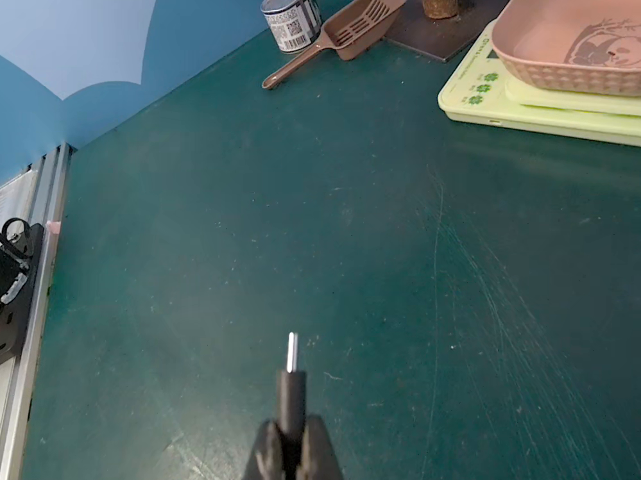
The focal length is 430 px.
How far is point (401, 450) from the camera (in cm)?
24.3
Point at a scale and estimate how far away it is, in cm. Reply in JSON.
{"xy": [586, 120], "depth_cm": 30.4}
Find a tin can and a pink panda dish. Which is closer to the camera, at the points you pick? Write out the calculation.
Tin can: pixel (292, 15), depth ~ 58.3 cm
Pink panda dish: pixel (634, 11), depth ~ 33.0 cm
Comparison: 33.0 < 58.3
Closer to the camera: pink panda dish
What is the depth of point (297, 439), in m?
0.088
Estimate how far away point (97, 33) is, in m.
0.678
